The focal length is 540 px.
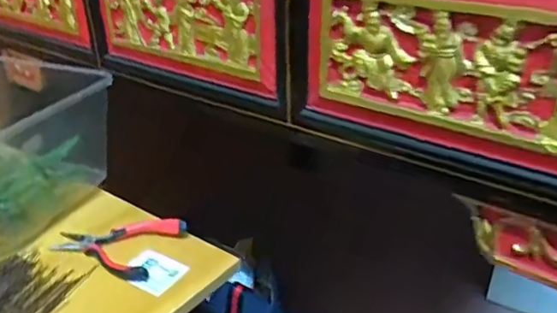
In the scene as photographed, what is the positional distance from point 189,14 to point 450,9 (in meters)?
0.257

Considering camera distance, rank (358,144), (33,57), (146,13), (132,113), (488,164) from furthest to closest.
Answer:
(132,113), (33,57), (146,13), (358,144), (488,164)

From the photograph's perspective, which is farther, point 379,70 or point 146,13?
point 146,13

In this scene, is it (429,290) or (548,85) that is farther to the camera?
(429,290)

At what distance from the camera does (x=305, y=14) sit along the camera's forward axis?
0.446 metres

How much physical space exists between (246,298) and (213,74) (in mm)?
474

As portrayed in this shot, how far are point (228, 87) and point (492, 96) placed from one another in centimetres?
25.2

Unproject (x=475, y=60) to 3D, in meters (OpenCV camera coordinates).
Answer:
(0.134, -0.066, 0.386)

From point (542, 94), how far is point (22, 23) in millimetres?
655

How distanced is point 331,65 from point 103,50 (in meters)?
0.321

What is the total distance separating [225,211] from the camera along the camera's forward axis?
1004 millimetres

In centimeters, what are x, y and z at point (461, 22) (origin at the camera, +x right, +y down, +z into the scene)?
(12.2, -8.9, 37.8)

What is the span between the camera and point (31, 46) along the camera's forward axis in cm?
74.5

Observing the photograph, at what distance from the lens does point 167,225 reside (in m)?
0.589

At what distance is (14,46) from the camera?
0.778 metres

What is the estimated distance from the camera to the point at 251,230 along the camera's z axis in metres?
1.015

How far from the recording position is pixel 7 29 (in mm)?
772

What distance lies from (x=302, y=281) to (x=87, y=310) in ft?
2.017

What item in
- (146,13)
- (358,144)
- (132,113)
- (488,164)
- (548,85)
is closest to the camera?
(548,85)

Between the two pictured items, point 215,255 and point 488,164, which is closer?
point 488,164

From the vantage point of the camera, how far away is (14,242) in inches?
23.46

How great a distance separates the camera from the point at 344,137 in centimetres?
47.3

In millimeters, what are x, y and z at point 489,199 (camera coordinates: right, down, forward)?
(159, 33, 421)
